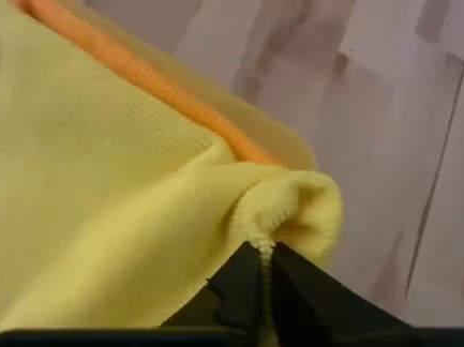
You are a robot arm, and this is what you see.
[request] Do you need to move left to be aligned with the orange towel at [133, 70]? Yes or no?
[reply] yes
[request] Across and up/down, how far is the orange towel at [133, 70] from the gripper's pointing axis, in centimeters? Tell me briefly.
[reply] Move 4.8 centimeters to the left and 5.6 centimeters up.
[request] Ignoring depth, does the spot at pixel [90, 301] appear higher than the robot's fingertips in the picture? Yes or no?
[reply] No.
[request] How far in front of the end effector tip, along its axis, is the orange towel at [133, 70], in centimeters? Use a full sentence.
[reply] The approach-axis offset between the TCP and the orange towel at [133, 70] is 4.5 centimeters.
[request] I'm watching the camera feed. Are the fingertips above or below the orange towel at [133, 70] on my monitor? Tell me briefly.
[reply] In the photo, the fingertips are below the orange towel at [133, 70].
